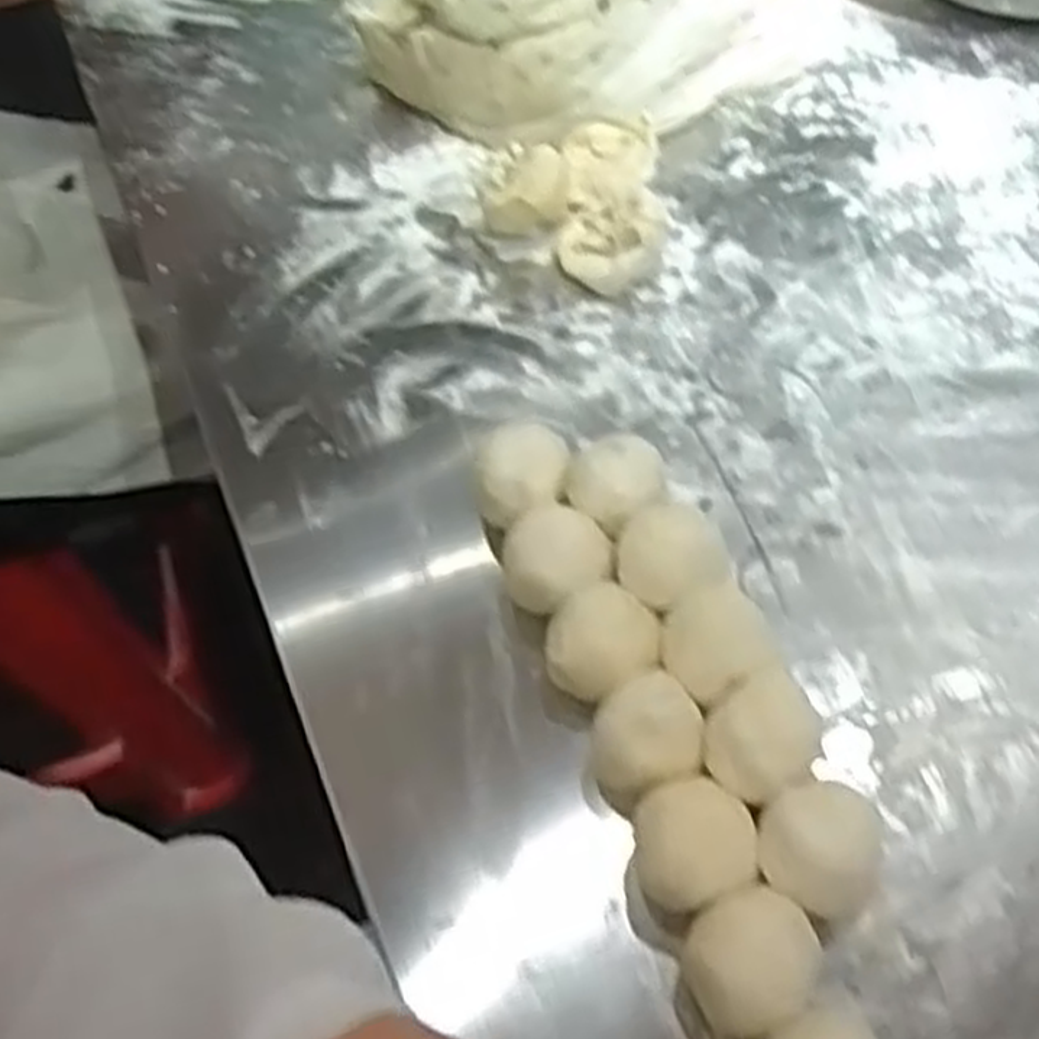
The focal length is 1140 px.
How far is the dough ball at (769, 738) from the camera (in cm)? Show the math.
Edge pixels: (707, 771), (809, 702)
Real span ≈ 4.6 cm
Span in pixels = √((809 - 707)² + (771 - 702)²) = 123 px
Depth = focal length · real span / span in pixels = 1140 · 4.6 / 123 = 42.6 cm
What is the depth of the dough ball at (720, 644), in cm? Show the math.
Edge pixels: (667, 673), (757, 607)
Real span ≈ 4.4 cm
Span in pixels = √((757 - 667)² + (673 - 607)²) = 112 px
Depth = focal length · real span / span in pixels = 1140 · 4.4 / 112 = 44.8 cm
